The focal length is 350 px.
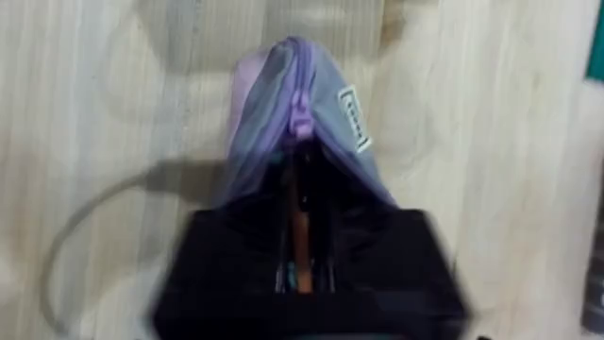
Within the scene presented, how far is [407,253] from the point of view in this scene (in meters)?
0.128

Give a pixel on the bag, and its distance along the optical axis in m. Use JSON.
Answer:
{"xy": [282, 104], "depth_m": 0.192}

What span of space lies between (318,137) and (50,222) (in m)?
0.196

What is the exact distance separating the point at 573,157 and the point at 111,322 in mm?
402

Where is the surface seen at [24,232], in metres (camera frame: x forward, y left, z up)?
(0.234, 0.192, -0.046)

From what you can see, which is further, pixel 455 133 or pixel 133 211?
pixel 455 133

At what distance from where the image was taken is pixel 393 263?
0.123m

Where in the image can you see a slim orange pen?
(296, 231)

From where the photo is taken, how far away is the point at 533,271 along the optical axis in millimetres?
307

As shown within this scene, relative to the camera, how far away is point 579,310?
31.8 cm

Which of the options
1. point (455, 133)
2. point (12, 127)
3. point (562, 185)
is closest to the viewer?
point (12, 127)

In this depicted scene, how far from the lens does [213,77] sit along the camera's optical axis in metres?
0.252

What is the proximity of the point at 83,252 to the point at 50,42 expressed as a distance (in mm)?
145

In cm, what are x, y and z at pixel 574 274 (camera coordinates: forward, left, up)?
(31.5, -24.6, -10.0)

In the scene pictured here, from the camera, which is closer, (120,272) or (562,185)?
(120,272)

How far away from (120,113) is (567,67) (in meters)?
0.369

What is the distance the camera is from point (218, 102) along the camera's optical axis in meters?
0.253

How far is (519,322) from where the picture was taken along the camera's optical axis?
1.006 feet

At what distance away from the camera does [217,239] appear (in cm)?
13.3
